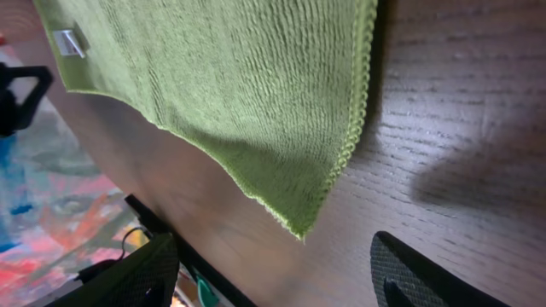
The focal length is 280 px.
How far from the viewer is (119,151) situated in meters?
0.45

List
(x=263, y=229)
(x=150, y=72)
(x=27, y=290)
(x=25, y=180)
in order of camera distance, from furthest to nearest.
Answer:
(x=27, y=290)
(x=25, y=180)
(x=263, y=229)
(x=150, y=72)

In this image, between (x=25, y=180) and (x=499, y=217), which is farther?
(x=25, y=180)

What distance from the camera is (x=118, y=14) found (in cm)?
16.4

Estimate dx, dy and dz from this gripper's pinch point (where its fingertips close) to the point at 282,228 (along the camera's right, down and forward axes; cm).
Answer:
(0.8, 1.5, 8.6)

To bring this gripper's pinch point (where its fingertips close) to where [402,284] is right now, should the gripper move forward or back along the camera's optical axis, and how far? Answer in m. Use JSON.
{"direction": "back", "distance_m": 0.021}

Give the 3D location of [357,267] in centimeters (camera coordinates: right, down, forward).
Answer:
(4.5, 6.0, 14.4)

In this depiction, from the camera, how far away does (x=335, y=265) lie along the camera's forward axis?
15.8 centimetres

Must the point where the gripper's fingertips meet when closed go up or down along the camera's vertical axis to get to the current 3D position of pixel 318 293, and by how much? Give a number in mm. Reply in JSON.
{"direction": "down", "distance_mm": 68}

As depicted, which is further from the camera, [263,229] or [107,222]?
[107,222]

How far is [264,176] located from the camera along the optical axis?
125 mm

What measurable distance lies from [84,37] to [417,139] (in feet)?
0.86

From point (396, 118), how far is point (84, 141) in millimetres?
849

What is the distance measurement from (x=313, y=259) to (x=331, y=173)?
9.4 centimetres

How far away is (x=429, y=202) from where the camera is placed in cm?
9.1

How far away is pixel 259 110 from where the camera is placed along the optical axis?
0.12 m

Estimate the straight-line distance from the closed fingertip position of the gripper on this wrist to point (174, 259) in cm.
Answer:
3.3

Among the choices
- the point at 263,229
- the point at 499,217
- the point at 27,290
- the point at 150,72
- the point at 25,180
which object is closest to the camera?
the point at 499,217

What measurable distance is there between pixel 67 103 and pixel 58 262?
1.02 metres

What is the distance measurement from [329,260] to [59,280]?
61.53 inches

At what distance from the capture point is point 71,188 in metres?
1.15

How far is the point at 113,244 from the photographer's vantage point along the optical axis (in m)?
1.36

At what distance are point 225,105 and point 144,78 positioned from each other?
0.08m

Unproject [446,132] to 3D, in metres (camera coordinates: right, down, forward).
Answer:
(0.048, -0.005, 0.074)

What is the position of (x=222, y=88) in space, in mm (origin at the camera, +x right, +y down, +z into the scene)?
(-22, -30, 128)

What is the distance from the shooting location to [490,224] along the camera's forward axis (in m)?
0.08

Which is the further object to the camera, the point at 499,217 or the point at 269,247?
the point at 269,247
